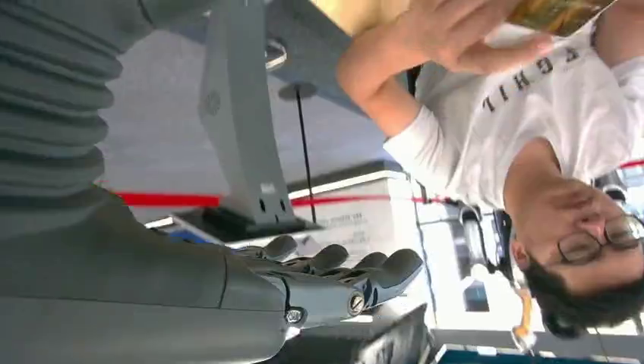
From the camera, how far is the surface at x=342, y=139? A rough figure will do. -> The depth is 401 cm.
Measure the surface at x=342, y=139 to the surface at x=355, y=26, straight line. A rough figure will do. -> Close to 356 cm.
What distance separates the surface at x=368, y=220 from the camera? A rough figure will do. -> Around 546 cm.
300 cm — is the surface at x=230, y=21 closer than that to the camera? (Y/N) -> Y
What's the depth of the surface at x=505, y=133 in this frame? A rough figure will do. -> It's about 65 cm away.
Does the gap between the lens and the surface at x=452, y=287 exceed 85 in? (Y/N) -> Y
